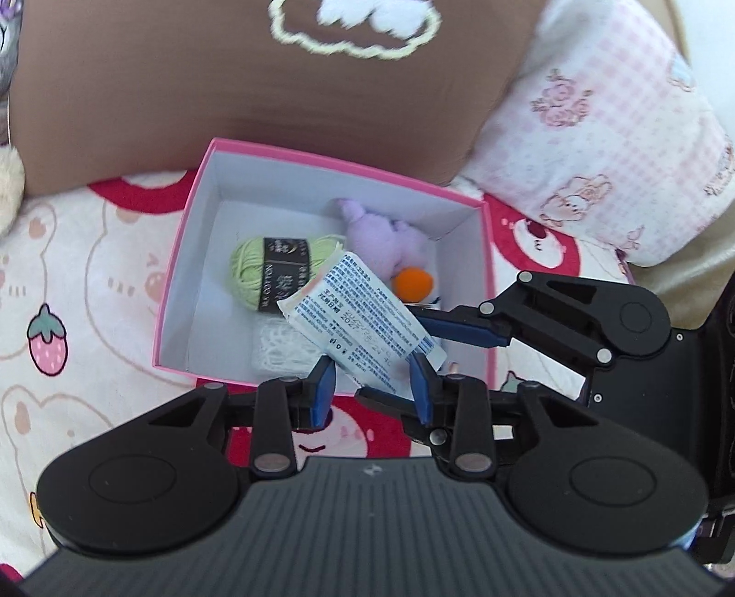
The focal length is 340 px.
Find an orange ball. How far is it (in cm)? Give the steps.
Location: (413, 284)
Endpoints: (400, 271), (426, 297)
Size in pixels = sqrt((426 - 400)^2 + (297 - 271)^2) = 37 px
True size: about 4.1 cm
Distance from the camera = focal length * true size / size in pixels = 340 * 4.1 / 37 = 37.7 cm
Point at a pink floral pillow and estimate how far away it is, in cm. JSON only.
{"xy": [620, 151], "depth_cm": 37.3}
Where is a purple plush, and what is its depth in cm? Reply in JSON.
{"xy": [381, 239], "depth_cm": 36.5}
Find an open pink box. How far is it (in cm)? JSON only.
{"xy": [181, 257], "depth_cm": 25.0}
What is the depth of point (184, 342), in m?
0.29
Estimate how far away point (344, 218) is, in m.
0.37
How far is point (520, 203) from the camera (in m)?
0.49
